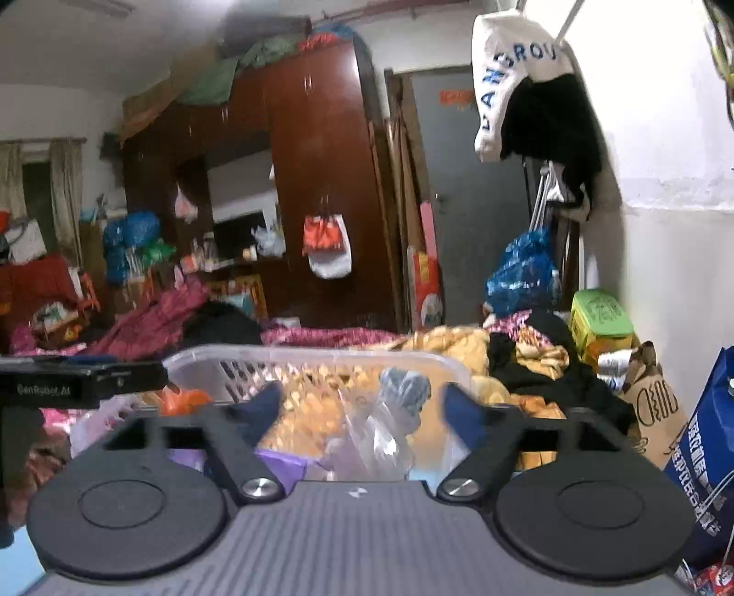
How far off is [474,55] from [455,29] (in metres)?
1.937

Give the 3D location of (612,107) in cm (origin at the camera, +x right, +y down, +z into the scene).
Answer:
(76.8, -61.3, 70.3)

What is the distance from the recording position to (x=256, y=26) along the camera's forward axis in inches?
83.27

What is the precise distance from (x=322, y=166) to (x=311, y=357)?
2.255 metres

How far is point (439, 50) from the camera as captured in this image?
2.215m

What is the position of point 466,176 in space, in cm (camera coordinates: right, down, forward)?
(77.1, -96.1, 232.4)

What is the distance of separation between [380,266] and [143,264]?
2.089 meters

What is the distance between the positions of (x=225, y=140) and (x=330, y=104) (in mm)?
943

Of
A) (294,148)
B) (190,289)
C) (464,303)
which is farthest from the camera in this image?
(464,303)

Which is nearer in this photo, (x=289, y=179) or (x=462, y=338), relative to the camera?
(x=462, y=338)

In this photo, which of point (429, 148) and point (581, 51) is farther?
point (429, 148)

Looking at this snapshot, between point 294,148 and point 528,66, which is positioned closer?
point 528,66

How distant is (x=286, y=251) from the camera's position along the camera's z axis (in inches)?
100.84

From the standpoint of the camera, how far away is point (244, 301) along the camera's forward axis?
2472 millimetres

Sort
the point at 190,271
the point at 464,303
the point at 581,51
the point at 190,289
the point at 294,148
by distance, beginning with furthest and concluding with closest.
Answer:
the point at 190,271 → the point at 464,303 → the point at 294,148 → the point at 190,289 → the point at 581,51

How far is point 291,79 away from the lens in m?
2.119

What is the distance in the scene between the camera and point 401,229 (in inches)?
99.49

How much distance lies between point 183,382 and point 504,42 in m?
1.310

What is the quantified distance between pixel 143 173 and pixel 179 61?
3.947 ft

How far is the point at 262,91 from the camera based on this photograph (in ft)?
7.242

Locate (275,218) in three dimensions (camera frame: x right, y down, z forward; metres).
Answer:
(-0.794, -0.795, 2.982)

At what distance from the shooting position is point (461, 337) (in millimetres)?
1137

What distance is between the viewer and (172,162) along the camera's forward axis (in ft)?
8.610
